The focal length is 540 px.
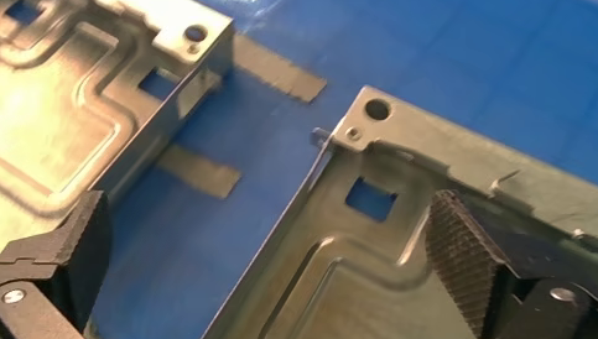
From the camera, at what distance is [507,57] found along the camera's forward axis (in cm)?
33.3

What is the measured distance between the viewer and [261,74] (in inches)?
12.23

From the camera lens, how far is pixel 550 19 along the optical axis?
1.156 ft

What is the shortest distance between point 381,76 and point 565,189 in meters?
0.12

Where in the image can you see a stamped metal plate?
(381, 298)

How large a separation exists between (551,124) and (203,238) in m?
0.20

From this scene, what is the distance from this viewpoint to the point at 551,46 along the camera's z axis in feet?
1.12

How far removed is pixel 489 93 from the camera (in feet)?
1.05

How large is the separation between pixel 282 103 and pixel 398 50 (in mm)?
79

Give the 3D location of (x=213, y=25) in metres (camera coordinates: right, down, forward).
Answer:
(-0.044, -0.074, 0.274)

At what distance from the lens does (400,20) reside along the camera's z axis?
341 millimetres

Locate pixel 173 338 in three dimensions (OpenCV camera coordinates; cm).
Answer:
(-5.6, 7.5, 23.5)

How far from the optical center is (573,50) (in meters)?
0.34

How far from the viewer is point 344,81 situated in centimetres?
31.4
